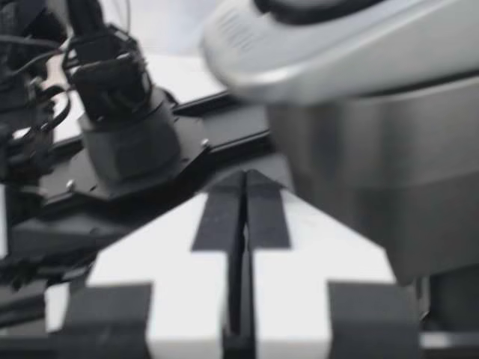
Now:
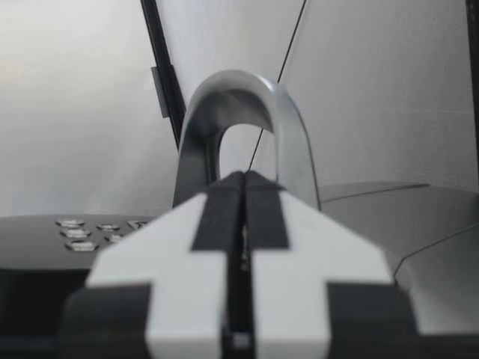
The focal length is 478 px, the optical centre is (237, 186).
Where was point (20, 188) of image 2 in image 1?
out of view
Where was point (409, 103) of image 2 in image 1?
out of view
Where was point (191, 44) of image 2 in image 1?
out of view
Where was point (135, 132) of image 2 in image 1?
out of view
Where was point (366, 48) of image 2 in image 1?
out of view
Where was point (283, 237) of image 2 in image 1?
on the gripper
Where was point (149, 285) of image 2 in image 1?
on the gripper
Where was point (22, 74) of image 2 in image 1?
out of view
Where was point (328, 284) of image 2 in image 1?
on the gripper
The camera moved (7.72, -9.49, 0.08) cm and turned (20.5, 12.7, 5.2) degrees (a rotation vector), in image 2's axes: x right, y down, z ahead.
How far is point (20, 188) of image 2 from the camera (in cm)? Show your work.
In image 1: out of view, so can't triangulate
Depth by eye ≈ 84.3 cm
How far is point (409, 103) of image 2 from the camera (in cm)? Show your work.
In image 1: out of view, so can't triangulate
Depth by eye ≈ 34.1 cm
